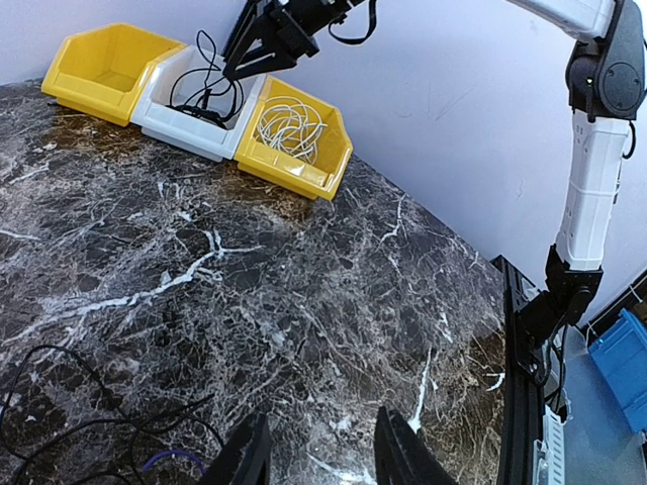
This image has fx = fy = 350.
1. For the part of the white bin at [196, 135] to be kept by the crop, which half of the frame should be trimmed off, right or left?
right
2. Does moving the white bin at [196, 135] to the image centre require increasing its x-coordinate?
yes
